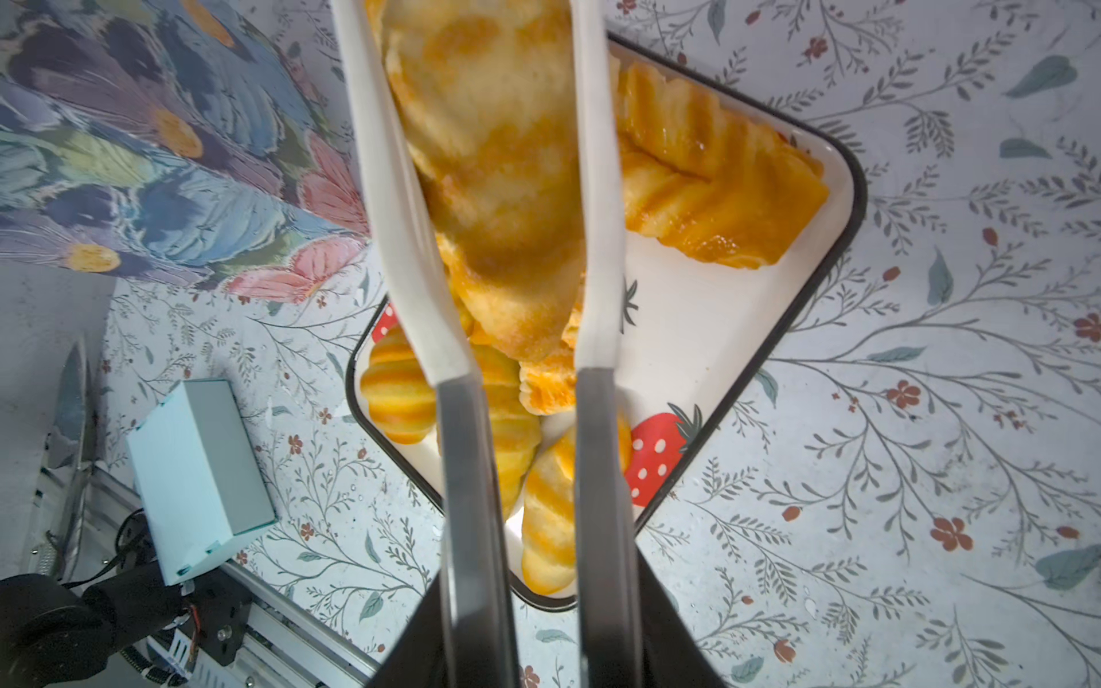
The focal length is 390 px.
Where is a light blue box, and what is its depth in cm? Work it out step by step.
Pixel: (200, 483)
Endpoints: (141, 495), (254, 457)
Size in pixels = √((254 − 141)² + (495 − 457)²) = 119 px
Real size ≈ 11.3 cm
Depth = focal length × real size ÷ size in pixels = 390 × 11.3 ÷ 119 = 37.0 cm
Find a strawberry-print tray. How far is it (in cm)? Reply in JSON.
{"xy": [709, 319], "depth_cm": 26.4}
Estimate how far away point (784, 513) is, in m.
0.246
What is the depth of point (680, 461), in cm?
25.2
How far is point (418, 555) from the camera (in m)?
0.328
